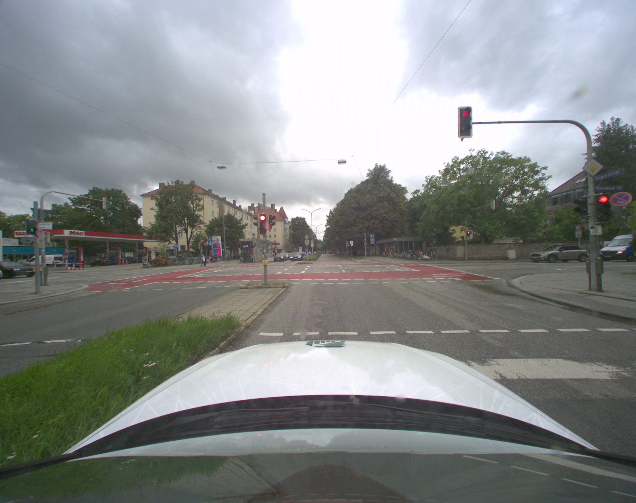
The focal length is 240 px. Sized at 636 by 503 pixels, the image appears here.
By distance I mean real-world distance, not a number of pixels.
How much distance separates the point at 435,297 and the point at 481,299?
1.24m

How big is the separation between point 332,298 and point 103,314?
6436 millimetres

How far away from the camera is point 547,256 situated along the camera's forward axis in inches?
843

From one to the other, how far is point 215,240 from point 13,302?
3440 cm

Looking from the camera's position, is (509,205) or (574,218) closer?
(509,205)

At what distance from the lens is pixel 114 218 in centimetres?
5792

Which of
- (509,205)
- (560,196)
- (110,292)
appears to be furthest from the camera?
(560,196)

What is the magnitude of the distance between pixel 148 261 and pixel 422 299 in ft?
119

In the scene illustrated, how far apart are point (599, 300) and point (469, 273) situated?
7953 millimetres

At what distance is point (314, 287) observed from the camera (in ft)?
32.7

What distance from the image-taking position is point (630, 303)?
6.00m

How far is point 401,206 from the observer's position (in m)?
48.5

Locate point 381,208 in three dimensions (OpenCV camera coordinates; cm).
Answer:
(1160, -811, 4707)

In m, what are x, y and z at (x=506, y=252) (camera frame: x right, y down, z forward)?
(20.93, 0.30, 27.07)

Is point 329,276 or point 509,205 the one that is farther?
point 509,205

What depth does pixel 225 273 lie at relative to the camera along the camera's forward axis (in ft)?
60.4

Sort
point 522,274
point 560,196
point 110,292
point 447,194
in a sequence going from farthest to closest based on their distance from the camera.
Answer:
point 560,196
point 447,194
point 522,274
point 110,292

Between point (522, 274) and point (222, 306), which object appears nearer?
point (222, 306)

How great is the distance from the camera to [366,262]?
101 feet

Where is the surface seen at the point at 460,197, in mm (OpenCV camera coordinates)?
(14842, -5590, 25521)

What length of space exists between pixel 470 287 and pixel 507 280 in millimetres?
3087

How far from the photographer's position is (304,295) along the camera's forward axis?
26.7 ft

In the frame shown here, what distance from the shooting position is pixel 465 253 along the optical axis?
27.1 meters
